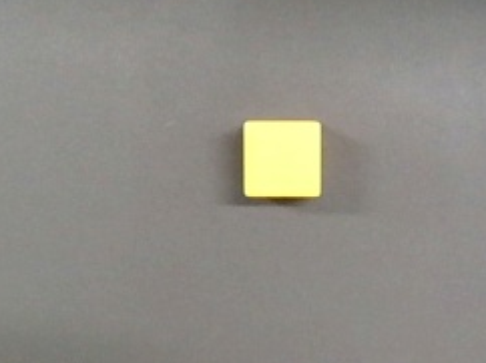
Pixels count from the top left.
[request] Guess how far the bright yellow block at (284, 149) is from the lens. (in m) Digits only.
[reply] 0.513
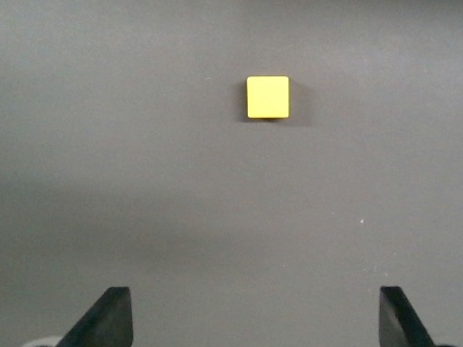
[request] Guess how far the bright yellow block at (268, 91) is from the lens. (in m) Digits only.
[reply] 0.519
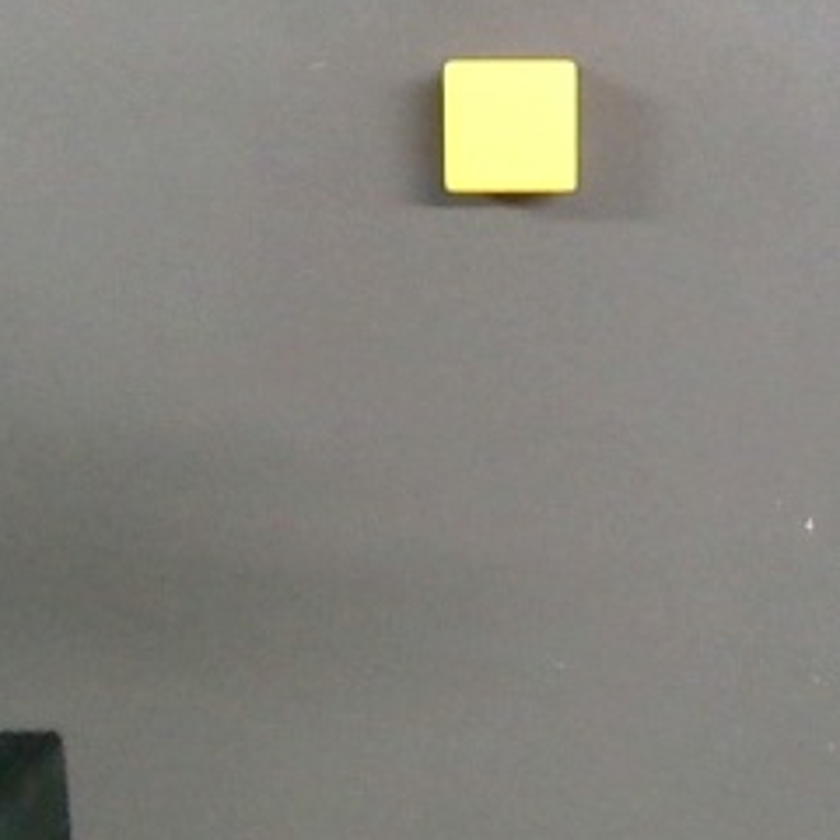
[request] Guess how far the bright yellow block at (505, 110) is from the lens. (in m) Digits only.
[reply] 0.519
